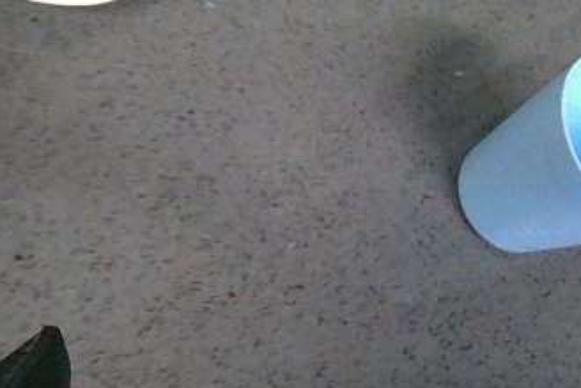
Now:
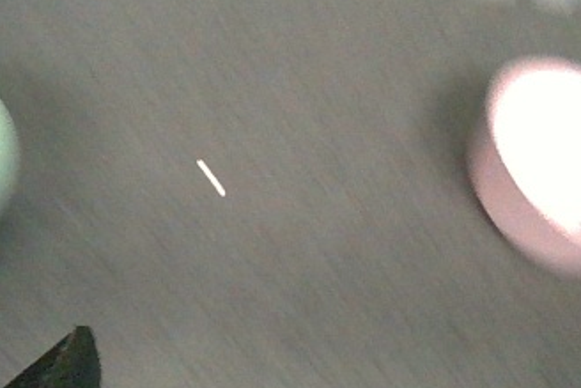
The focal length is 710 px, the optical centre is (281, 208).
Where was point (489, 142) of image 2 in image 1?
out of view
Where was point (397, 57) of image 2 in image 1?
out of view
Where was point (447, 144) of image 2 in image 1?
out of view
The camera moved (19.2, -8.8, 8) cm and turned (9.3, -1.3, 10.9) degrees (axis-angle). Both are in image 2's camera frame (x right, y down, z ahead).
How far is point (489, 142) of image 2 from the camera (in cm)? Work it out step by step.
Same point in image 1: out of view, so can't triangulate
Estimated depth ≈ 37.8 cm
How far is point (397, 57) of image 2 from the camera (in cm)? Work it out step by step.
Same point in image 1: out of view, so can't triangulate
Estimated depth ≈ 45.7 cm
